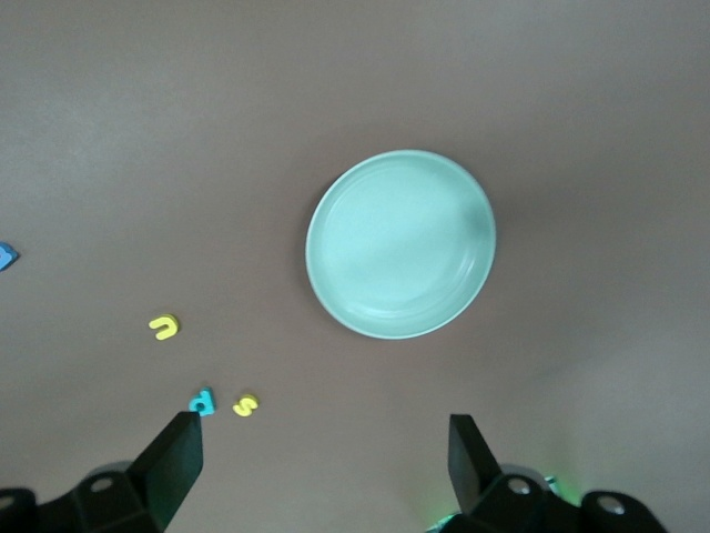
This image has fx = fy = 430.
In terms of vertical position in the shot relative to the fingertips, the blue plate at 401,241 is further up.
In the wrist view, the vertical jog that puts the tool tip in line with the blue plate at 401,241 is 53 mm up.
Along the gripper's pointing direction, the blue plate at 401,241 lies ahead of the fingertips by 303 mm.
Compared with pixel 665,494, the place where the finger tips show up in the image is higher.
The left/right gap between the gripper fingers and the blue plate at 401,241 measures 60 mm right.
